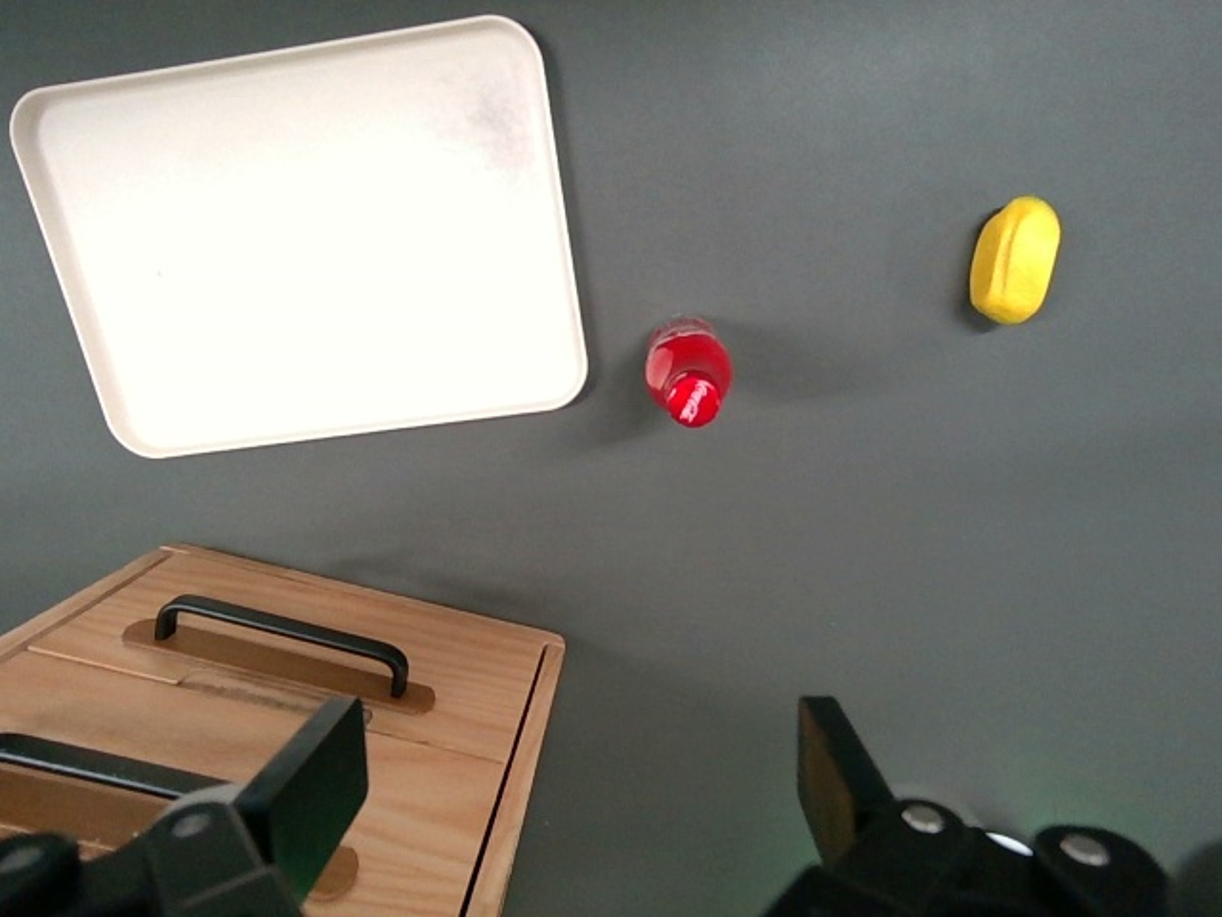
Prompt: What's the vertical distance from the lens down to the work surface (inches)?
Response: about 21.4 inches

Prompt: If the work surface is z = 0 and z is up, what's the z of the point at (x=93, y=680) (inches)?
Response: about 7.0 inches

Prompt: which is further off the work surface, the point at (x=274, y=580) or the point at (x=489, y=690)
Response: the point at (x=489, y=690)

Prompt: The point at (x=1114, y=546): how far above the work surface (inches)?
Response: about 0.0 inches

